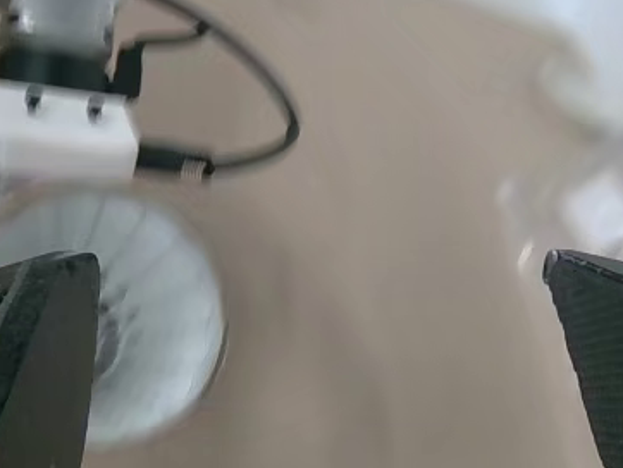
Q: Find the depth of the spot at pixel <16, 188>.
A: 21.1 cm
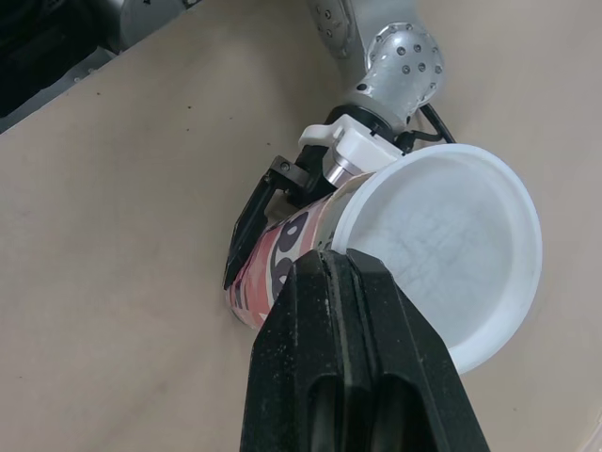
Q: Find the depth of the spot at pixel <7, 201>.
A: 19.5 cm
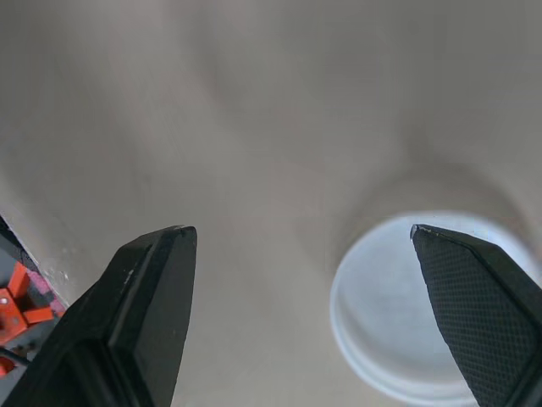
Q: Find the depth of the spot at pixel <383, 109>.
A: 11.3 cm
